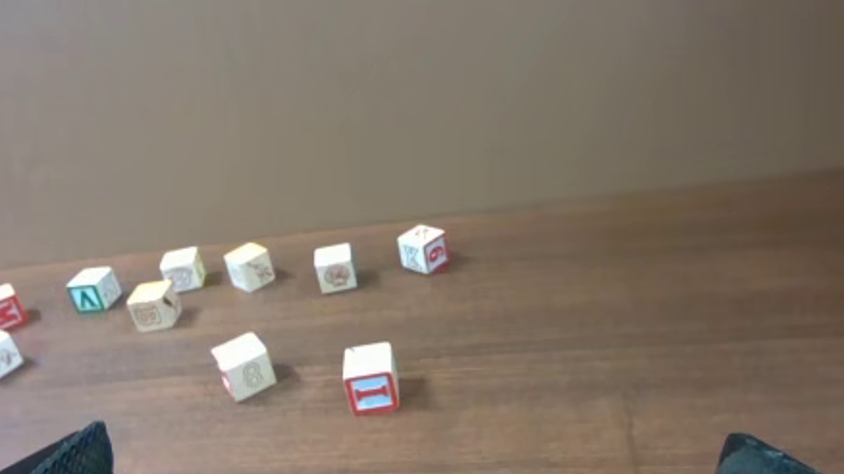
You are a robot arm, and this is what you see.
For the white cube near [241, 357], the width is 3.1 cm.
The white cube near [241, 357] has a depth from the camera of 40.9 cm.
